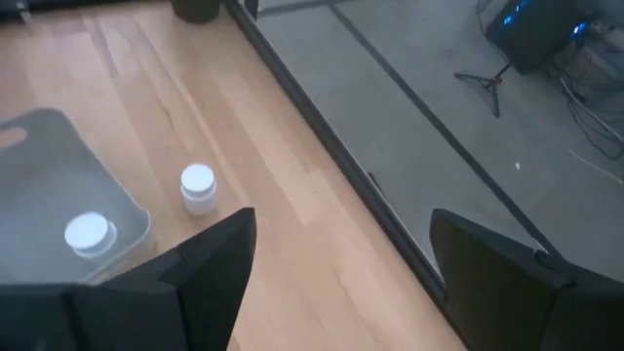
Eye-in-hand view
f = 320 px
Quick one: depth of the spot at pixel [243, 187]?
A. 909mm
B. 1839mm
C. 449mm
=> C
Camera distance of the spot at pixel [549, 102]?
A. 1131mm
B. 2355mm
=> B
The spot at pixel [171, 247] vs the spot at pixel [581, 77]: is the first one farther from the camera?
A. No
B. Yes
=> A
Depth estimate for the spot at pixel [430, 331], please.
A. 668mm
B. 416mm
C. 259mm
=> B
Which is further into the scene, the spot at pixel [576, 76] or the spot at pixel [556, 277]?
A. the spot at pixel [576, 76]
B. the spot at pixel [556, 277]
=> A
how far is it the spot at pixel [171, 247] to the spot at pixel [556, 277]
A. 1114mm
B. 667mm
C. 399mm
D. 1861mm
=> C
